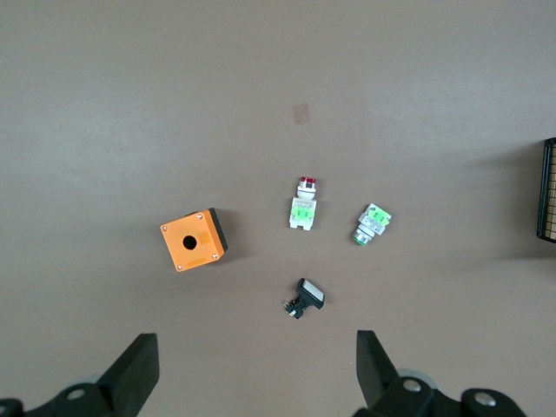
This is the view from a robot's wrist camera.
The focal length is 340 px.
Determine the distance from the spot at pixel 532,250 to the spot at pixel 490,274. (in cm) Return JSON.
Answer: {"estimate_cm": 7.4}
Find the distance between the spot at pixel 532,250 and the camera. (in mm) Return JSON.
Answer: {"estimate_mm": 539}
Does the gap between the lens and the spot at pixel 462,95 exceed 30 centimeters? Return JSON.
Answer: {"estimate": true}
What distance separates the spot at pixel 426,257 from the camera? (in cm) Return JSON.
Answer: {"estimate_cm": 55.0}
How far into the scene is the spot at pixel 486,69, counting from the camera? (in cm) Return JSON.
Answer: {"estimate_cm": 50.5}
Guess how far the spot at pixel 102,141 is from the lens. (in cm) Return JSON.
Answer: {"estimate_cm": 55.6}
